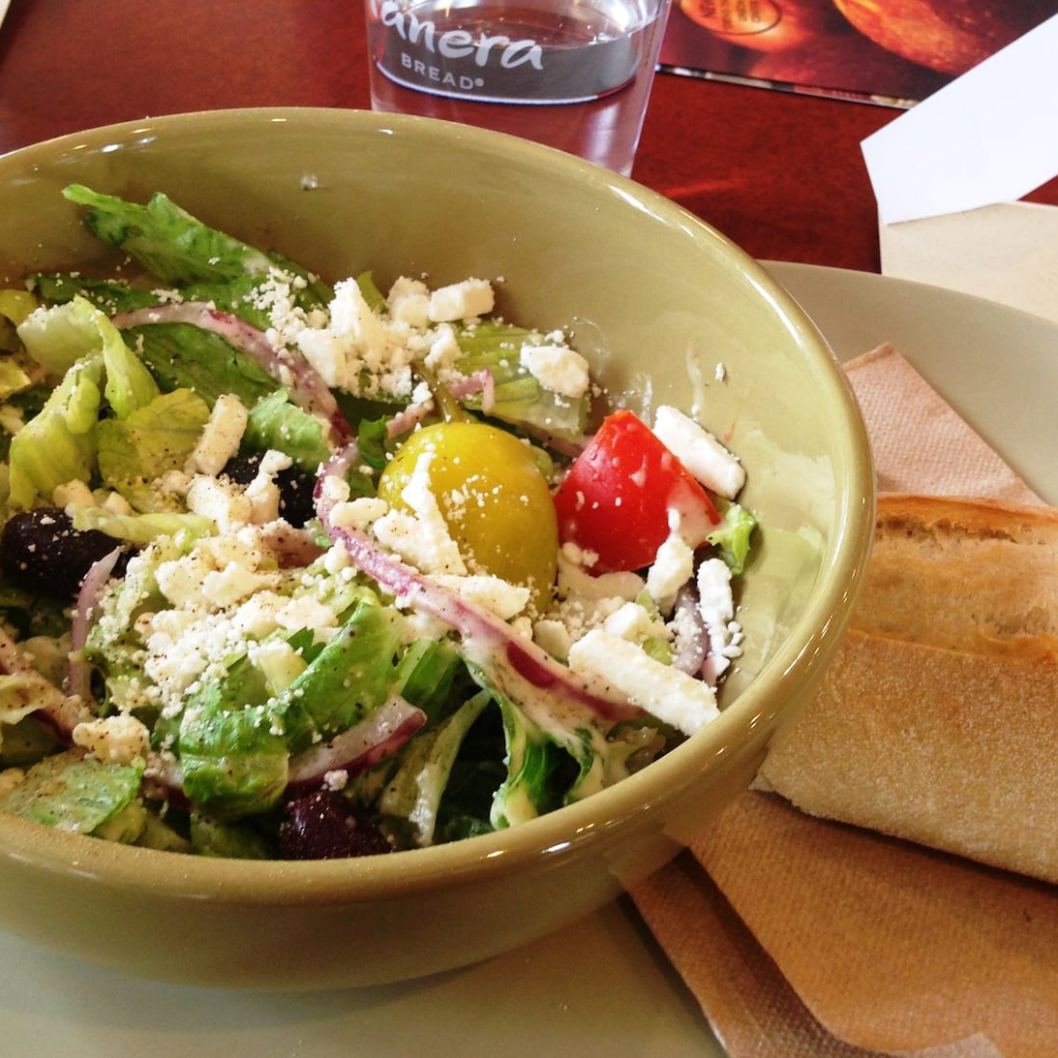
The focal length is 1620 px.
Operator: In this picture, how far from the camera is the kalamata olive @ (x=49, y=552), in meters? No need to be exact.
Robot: Roughly 0.25 meters.
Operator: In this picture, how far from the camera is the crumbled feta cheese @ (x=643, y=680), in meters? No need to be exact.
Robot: Roughly 0.22 meters.
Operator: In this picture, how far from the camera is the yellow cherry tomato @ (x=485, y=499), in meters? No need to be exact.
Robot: Roughly 0.26 meters.
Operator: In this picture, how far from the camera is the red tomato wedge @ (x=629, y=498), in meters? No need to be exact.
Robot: Roughly 0.26 meters.
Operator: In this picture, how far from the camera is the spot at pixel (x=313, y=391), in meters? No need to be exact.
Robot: Roughly 0.28 meters.
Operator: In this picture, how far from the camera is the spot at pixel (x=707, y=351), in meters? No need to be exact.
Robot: Roughly 0.27 meters.
